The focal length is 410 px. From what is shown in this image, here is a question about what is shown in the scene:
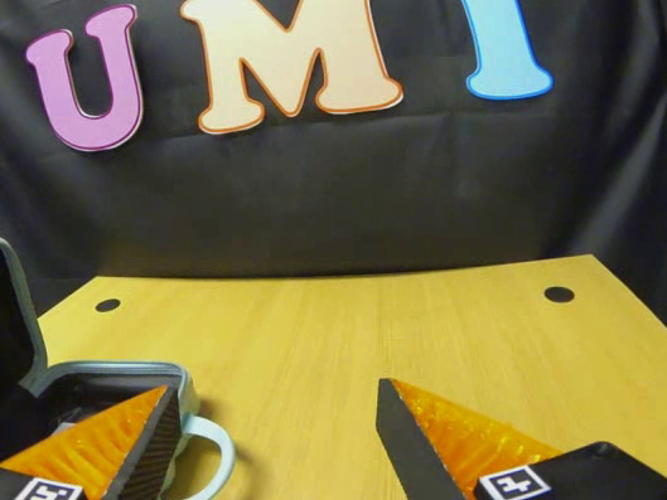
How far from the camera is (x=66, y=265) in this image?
0.816 meters

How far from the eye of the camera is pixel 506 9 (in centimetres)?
57.3

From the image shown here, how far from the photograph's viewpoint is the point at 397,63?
630 millimetres

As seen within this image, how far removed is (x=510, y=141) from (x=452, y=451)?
70.6 centimetres

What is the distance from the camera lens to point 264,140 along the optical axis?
0.686m

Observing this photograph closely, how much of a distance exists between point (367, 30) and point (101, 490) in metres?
0.747

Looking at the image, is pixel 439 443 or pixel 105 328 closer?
pixel 439 443

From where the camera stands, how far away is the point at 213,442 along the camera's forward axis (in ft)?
1.339

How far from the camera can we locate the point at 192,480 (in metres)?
0.352

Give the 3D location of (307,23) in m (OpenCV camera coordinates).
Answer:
(-0.033, -0.450, 0.602)

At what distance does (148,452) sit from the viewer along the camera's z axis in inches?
4.00

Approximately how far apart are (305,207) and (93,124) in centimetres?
46.2

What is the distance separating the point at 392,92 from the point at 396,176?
0.564 feet

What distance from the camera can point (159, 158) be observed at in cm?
69.4

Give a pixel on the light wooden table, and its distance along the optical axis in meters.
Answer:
[424,346], 0.577 meters

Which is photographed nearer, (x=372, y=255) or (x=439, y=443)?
(x=439, y=443)

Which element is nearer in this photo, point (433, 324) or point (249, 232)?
point (433, 324)

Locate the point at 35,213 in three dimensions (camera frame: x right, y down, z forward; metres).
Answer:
(-0.690, -0.085, 0.748)
